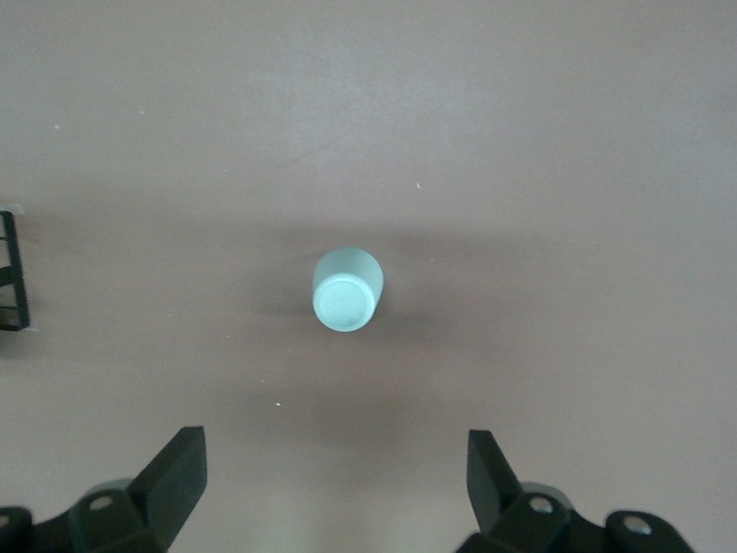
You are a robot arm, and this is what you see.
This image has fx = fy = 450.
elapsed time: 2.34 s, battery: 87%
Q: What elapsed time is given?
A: 2.34 s
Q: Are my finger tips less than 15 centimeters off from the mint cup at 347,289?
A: No
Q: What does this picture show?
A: A pale turquoise cup sits on a plain greyish surface, with two black gripper fingers at the bottom and part of a black frame at the left edge.
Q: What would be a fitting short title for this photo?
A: Lone cup before the gripper
